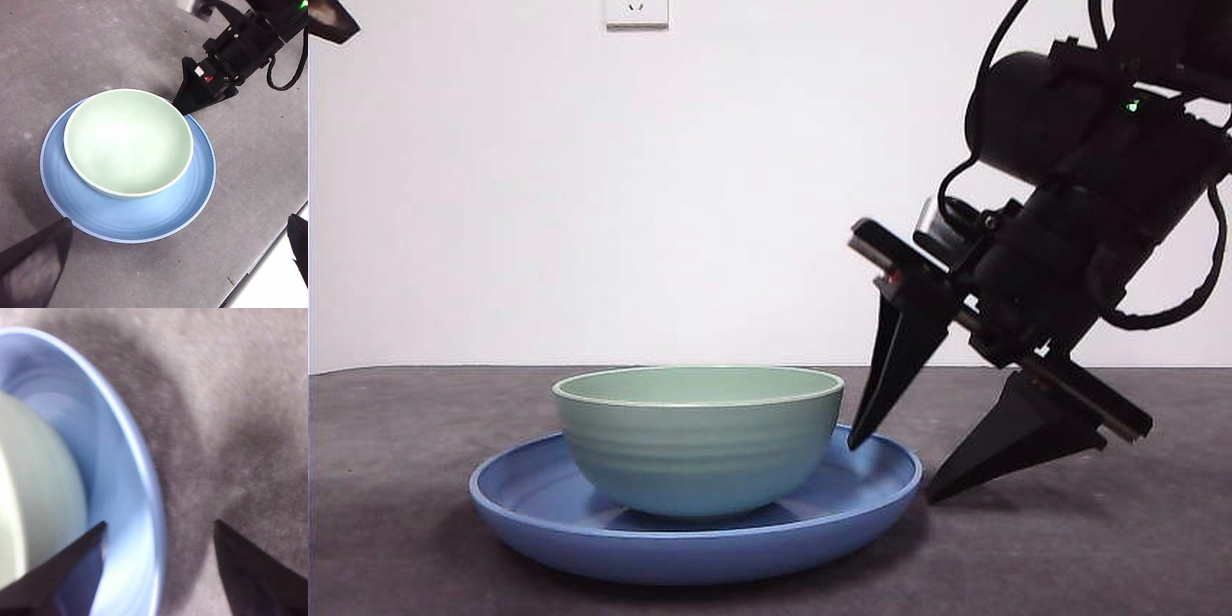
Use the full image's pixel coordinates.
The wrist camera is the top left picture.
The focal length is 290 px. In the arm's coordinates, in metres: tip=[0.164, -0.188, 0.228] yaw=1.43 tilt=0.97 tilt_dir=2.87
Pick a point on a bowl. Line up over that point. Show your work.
Bowl: pixel (129, 141)
Going straight down, the gripper lands at: (143, 300)
Gap right in the image ≈ -0.033 m
Gap up in the image ≈ 0.180 m
Image right, in the arm's axes = (cos(yaw), sin(yaw)) = (cos(1.43), sin(1.43)) = (0.140, 0.990)
Image up, in the arm's axes = (-sin(yaw), cos(yaw)) = (-0.990, 0.140)
Move = gap right × image right + gap up × image up = -0.033 × (0.140, 0.990) + 0.180 × (-0.990, 0.140) = (-0.183, -0.007) m
Target = tip + move = (0.164, -0.188) + (-0.183, -0.007) = (-0.019, -0.195) m
Length of the move = √((-0.183)² + (-0.007)²) = 0.183 m
Lined up before moving (within 0.02 m)? 0.183 ≥ 0.02, so no
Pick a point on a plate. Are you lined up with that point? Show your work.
Plate: pixel (131, 221)
Going straight down, the gripper lands at: (143, 300)
Gap right in the image ≈ -0.019 m
Gap up in the image ≈ 0.076 m
Image right, in the arm's axes = (cos(yaw), sin(yaw)) = (cos(1.43), sin(1.43)) = (0.140, 0.990)
Image up, in the arm's axes = (-sin(yaw), cos(yaw)) = (-0.990, 0.140)
Move = gap right × image right + gap up × image up = -0.019 × (0.140, 0.990) + 0.076 × (-0.990, 0.140) = (-0.078, -0.008) m
Target = tip + move = (0.164, -0.188) + (-0.078, -0.008) = (0.086, -0.196) m
Length of the move = √((-0.078)² + (-0.008)²) = 0.078 m
Lined up (within 0.02 m)? 0.078 ≥ 0.02, so no
